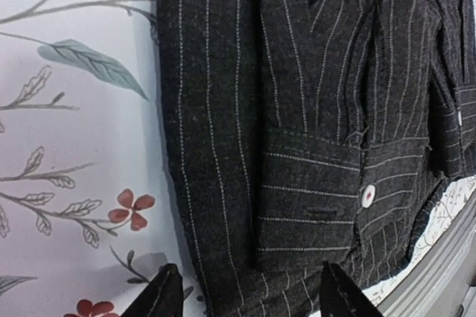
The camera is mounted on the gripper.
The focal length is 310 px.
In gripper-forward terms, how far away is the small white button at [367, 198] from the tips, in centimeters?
roughly 4.7 centimeters

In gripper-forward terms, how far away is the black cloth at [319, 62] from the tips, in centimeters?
roughly 4.8 centimeters

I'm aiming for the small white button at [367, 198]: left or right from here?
right

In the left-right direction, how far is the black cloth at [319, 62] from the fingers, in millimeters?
right: 25 millimeters

